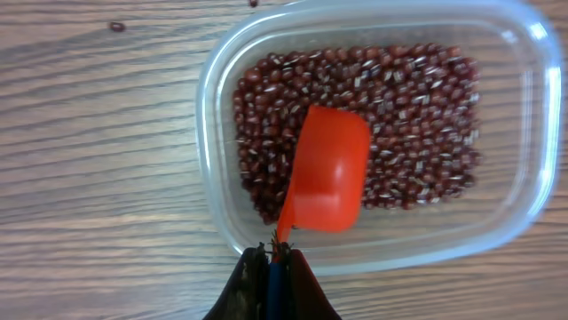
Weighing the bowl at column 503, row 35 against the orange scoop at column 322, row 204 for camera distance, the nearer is the orange scoop.
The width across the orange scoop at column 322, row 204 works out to 34 millimeters.
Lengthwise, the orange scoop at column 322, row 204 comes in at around 58 millimeters.
